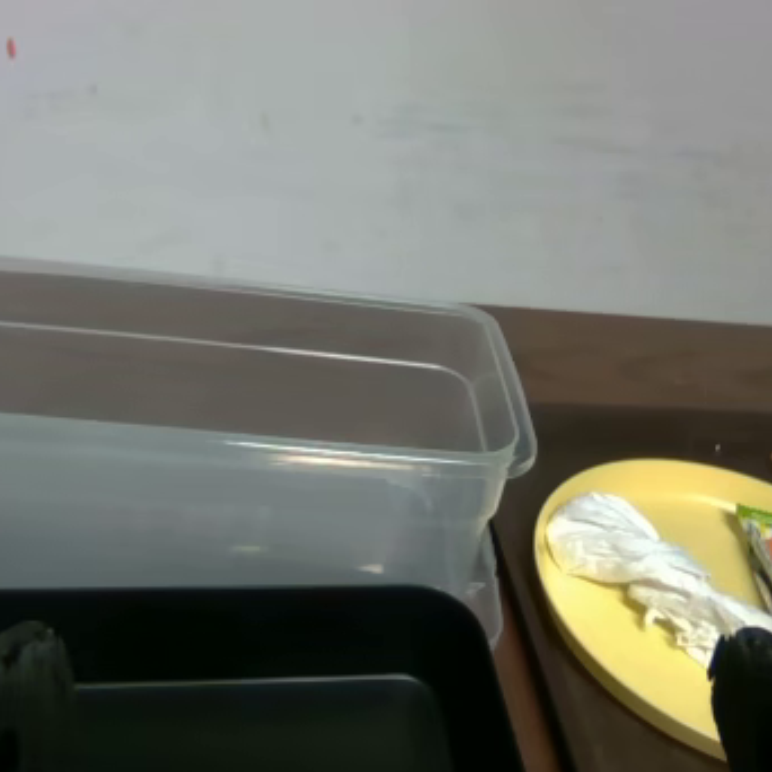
Is the gripper going to be short of the plate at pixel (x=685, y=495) even after moving 20 cm in the direction it points? True or false?
true
left or right of the jaws: the plate
right
